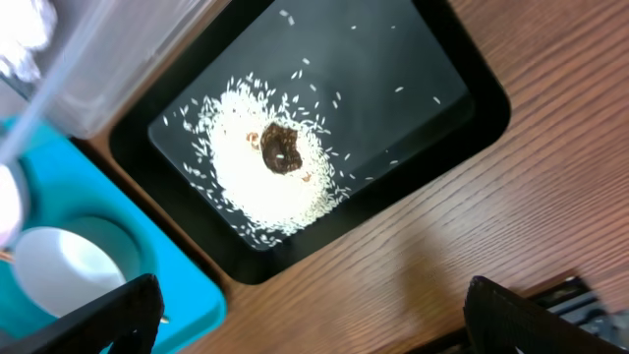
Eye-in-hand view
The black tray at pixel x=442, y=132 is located 21 centimeters from the end effector's fingertips.
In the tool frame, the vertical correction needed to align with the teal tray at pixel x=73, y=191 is 8 centimeters down.
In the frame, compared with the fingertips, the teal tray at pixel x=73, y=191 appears higher.
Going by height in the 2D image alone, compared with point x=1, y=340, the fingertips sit higher.
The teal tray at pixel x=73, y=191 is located 35 centimeters from the end effector's fingertips.
